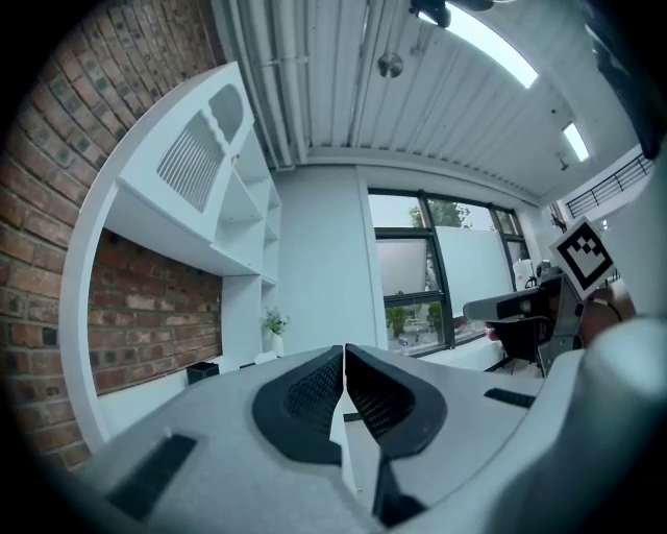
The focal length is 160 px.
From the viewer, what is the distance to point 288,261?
138.7 centimetres

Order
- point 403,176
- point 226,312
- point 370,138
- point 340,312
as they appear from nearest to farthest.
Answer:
point 226,312
point 340,312
point 370,138
point 403,176

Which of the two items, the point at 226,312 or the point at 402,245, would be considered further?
the point at 402,245

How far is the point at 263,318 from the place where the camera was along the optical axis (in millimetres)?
746

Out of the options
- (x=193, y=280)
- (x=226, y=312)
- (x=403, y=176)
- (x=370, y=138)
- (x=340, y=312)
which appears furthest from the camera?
(x=403, y=176)

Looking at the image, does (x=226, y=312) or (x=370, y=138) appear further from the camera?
(x=370, y=138)

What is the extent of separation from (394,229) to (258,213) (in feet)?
5.086

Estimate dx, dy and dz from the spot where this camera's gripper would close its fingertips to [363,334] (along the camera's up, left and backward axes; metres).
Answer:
(-0.519, -0.211, -1.164)

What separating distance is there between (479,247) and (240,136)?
295.1 cm

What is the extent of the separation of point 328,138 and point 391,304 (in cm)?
208.2

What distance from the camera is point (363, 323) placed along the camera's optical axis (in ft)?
4.256

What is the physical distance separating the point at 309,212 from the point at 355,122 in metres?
1.132

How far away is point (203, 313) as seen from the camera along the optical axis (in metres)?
0.646

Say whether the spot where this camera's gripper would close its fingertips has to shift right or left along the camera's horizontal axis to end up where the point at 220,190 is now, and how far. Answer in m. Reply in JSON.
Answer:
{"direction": "left", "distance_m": 0.368}

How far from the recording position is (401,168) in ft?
5.962

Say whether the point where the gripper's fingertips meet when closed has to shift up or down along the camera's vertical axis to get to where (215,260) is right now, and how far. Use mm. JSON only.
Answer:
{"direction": "up", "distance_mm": 80}

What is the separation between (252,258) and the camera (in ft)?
2.514

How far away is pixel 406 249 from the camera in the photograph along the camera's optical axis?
6.121ft

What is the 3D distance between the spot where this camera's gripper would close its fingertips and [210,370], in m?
0.595

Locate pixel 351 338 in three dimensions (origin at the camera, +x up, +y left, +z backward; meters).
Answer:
(-0.600, -0.120, -1.255)

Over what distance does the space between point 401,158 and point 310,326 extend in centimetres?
221.6

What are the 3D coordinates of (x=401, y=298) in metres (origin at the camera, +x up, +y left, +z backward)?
(-0.349, -0.709, -1.649)

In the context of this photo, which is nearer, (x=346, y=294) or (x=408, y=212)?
(x=346, y=294)

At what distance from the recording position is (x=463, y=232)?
1957 millimetres

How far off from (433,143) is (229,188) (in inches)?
91.87

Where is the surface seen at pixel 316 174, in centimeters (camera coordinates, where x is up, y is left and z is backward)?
(110.1, 25.1, -170.5)

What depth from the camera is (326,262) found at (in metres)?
1.415
